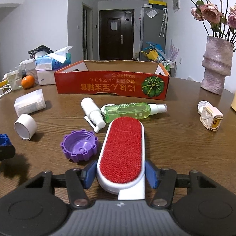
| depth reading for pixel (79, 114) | 28 centimetres |
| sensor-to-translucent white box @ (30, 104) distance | 28 centimetres |
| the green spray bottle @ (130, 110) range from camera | 24 centimetres |
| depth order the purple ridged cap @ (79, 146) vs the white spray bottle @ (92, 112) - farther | the white spray bottle |
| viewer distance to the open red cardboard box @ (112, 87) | 35 centimetres |
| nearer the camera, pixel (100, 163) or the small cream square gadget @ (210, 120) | pixel (100, 163) |
